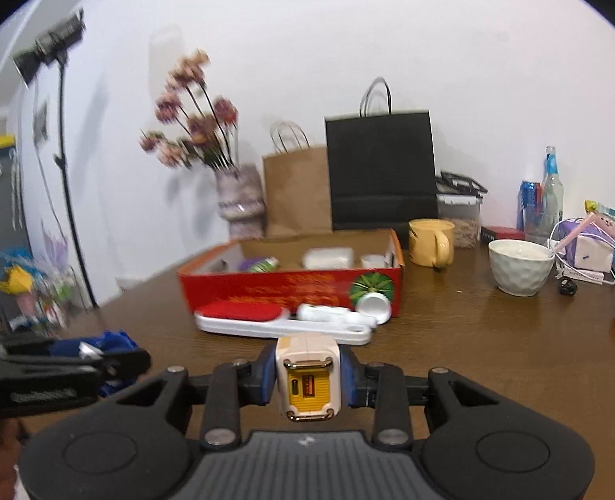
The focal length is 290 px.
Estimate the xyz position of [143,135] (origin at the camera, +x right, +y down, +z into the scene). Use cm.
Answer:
(-65.8, -47.9, 99.6)

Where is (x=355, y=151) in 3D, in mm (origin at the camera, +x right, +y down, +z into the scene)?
(111, -232, 659)

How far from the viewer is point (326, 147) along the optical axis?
686mm

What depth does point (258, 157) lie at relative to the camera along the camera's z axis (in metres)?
0.860

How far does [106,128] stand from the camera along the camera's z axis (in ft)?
3.490

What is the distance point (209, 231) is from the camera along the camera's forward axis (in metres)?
1.007

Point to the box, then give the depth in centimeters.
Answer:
[291, 290], 38.5 centimeters

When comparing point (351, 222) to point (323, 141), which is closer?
point (351, 222)

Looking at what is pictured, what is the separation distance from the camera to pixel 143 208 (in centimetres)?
109.9

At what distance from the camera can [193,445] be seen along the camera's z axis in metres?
0.049

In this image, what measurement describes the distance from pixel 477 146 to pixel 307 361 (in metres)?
0.753

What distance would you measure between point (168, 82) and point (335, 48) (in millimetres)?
462

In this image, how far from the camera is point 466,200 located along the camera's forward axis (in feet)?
1.931

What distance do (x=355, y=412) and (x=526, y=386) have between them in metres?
0.170

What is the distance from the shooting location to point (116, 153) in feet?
3.535

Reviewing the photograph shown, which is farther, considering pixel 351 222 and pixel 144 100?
pixel 144 100

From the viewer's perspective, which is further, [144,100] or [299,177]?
[144,100]

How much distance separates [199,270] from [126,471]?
0.464m
